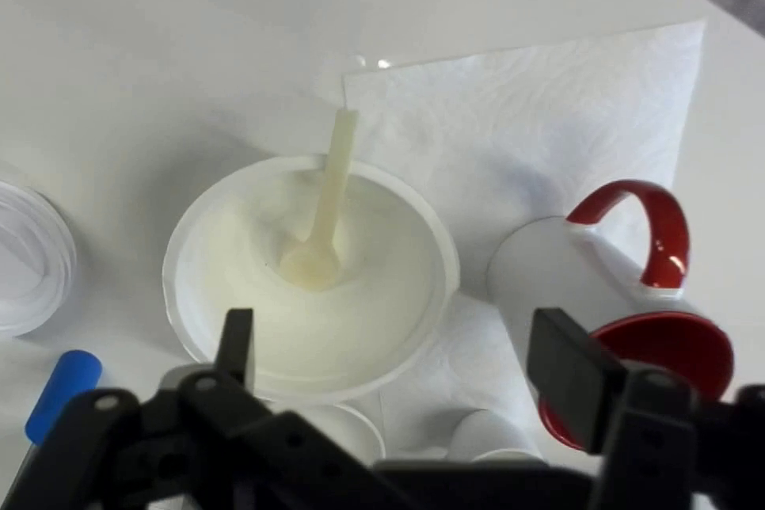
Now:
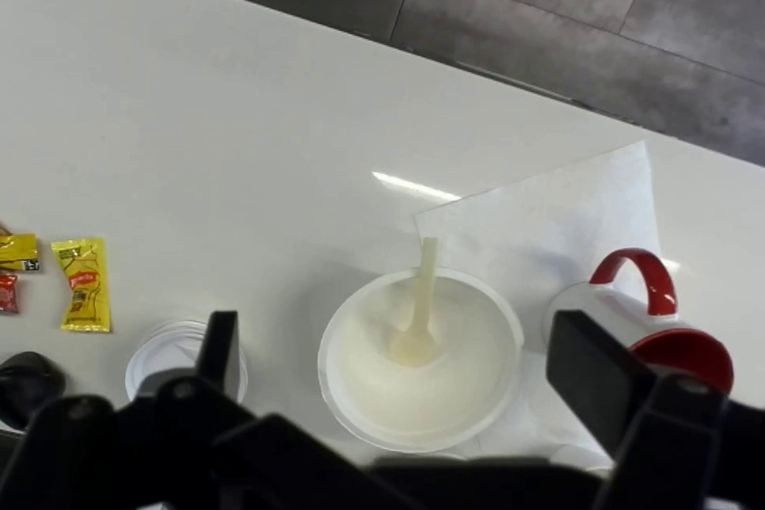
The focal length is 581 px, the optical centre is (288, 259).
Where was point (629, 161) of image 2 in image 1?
[672, 50]
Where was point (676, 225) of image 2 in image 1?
[705, 158]
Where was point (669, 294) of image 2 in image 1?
[679, 257]
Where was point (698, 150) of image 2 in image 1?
out of view
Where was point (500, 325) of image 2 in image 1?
[432, 258]
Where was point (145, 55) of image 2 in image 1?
out of view
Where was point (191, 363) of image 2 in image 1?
out of view
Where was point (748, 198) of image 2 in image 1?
out of view
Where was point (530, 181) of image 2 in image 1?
[523, 54]
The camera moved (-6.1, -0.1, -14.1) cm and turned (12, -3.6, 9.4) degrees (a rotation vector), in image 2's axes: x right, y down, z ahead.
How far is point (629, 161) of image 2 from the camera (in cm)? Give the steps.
In image 1: (672, 50)
Lens distortion: small
With the camera's turn undone = (672, 50) rotated by (-12, 3.6, -9.4) degrees = (671, 113)
Parallax in y = 113 - 161 = -48 px
Pixels from centre = 113 - 259 = -146 px
Depth = (focal length * move down - pixels from centre * move ahead) / parallax = (581 * (-0.1) - (-146) * (-14.1)) / (-48) = (-58.1 - 2058.6) / (-48) = -2116.7 / (-48) = 44.1 cm
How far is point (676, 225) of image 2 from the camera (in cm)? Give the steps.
In image 1: (705, 158)
Lens distortion: small
With the camera's turn undone = (705, 158) rotated by (-12, 3.6, -9.4) degrees = (738, 207)
Parallax in x = 738 - 676 = 62 px
Pixels from centre = 738 - 288 = 450 px
Depth = (focal length * move right - pixels from centre * move ahead) / parallax = (581 * (-6.1) - 450 * (-14.1)) / 62 = (-3544.1 - (-6345)) / 62 = 2800.9 / 62 = 45.2 cm
